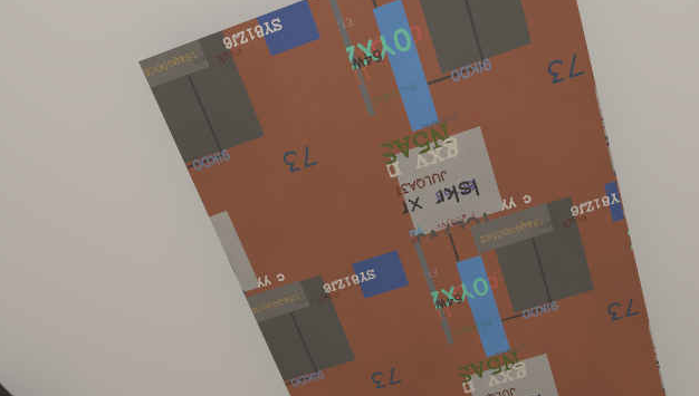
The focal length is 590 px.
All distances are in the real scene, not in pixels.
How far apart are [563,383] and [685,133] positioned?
0.371 ft

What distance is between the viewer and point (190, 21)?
0.722 feet

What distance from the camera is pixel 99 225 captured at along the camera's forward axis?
246 mm

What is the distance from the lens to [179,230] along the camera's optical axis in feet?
0.806

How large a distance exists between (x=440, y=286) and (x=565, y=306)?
0.052 metres

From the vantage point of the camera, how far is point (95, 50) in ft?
0.737

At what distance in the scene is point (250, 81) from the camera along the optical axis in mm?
212

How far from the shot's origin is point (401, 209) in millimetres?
224

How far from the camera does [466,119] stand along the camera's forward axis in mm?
213

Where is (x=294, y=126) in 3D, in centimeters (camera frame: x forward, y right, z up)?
(21.6, -2.0, 2.6)

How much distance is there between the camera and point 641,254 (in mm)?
242

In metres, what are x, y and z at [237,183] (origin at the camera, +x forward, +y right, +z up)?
(0.223, -0.043, 0.005)
